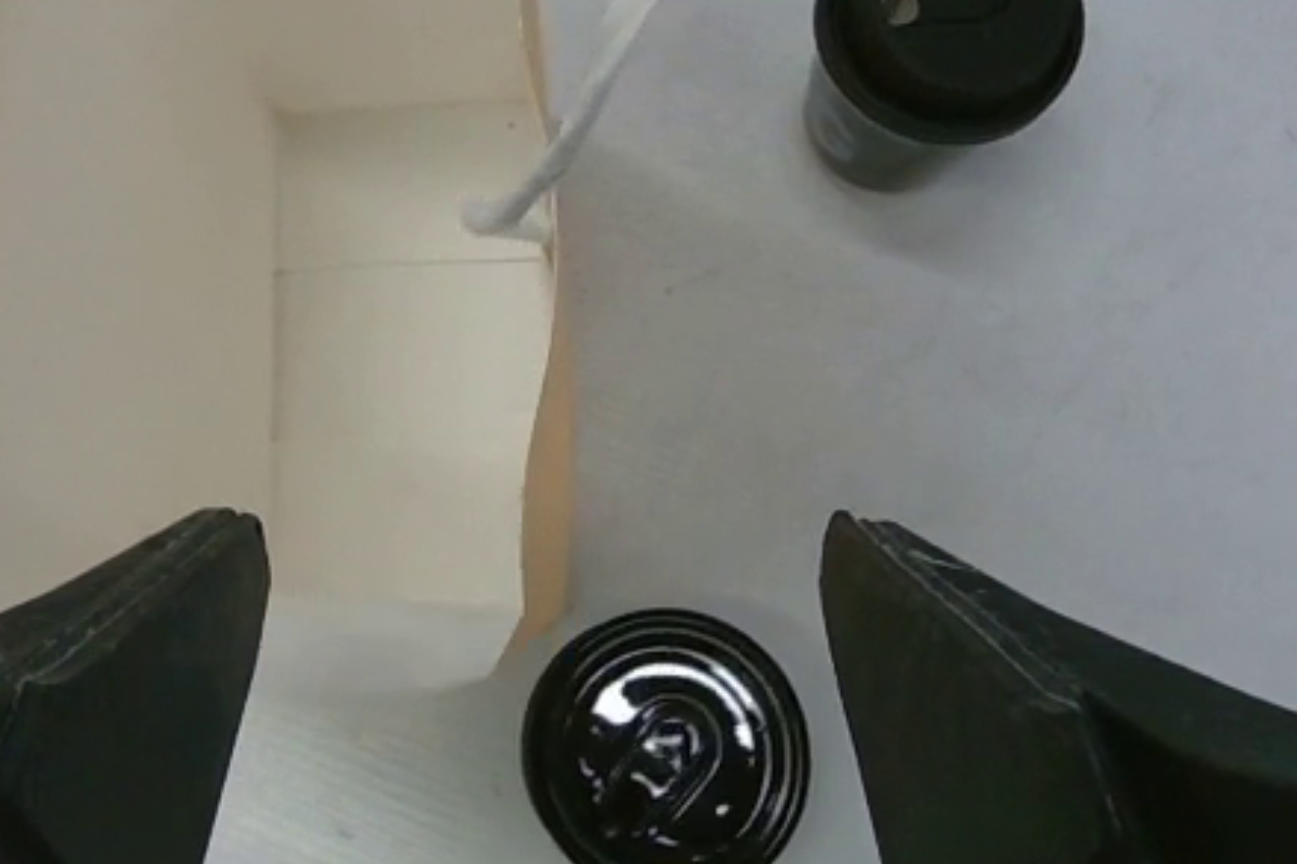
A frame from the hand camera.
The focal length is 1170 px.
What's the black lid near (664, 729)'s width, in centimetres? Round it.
approx. 9 centimetres
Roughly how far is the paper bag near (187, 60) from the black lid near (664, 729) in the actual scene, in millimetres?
approx. 258 millimetres
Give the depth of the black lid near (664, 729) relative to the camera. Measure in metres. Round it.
approx. 0.38 metres
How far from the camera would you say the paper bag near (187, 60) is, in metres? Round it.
approx. 0.35 metres
